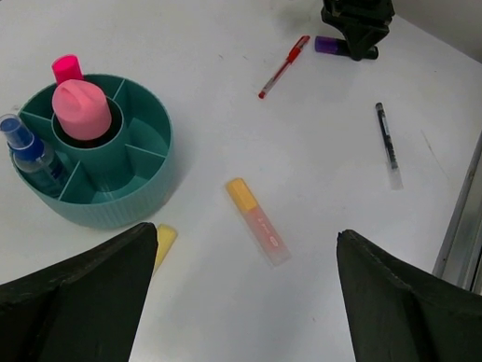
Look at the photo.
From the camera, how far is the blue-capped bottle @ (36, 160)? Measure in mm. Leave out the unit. 313
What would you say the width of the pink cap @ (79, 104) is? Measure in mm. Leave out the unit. 41
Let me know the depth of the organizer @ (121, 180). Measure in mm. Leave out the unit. 397
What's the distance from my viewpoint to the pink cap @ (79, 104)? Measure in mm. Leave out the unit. 292
